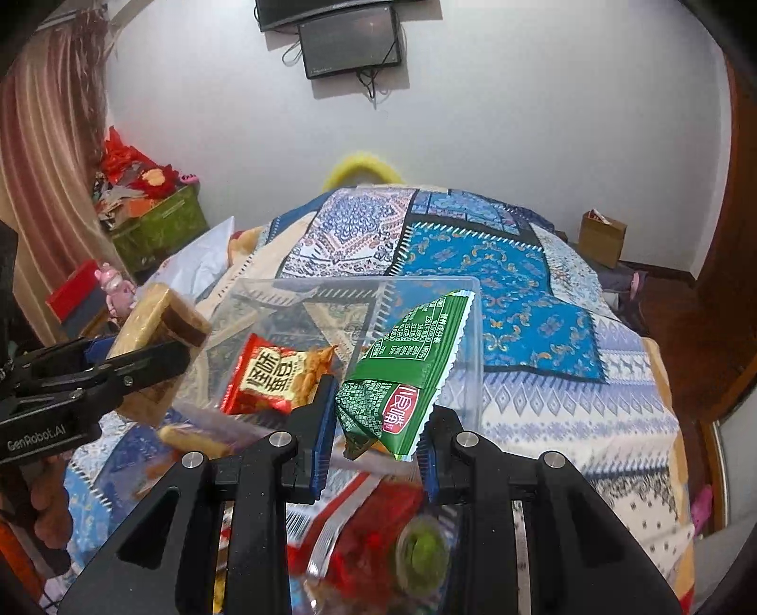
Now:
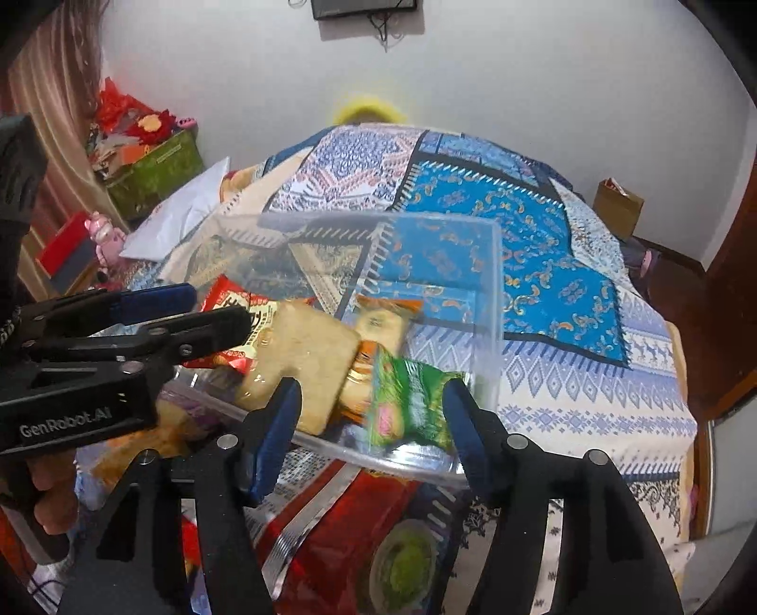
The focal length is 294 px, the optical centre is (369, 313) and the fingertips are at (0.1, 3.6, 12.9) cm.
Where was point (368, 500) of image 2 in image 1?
[389, 501]
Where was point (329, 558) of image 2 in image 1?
[362, 542]
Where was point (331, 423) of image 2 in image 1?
[349, 446]
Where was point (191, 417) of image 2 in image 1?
[231, 448]
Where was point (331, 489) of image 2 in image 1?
[360, 493]
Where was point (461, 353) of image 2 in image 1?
[456, 386]
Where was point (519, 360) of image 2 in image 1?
[504, 388]
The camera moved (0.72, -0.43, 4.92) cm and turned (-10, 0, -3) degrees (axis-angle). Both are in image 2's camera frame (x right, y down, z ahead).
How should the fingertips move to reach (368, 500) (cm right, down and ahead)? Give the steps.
Same point in image 1: (389, 501)
Lens distortion: too large to triangulate
Depth by eye ~ 11.9 cm
Right of the camera ~ -0.1 cm
Down from the camera ~ 8.9 cm
Offset = (right, down, depth) - fingertips = (-0.1, 8.9, 11.9) - (0.1, 3.6, 12.9) = (-0.2, 5.3, -1.0) cm
Between the fingers? no
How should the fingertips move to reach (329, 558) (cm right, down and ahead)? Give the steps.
Same point in image 1: (362, 542)
Lens distortion: too large to triangulate
Depth by eye ~ 8.1 cm
Right of the camera ~ -1.5 cm
Down from the camera ~ 9.3 cm
Offset = (right, down, depth) - fingertips = (-1.5, 9.3, 8.1) - (0.1, 3.6, 12.9) = (-1.6, 5.7, -4.8) cm
Between the fingers? no
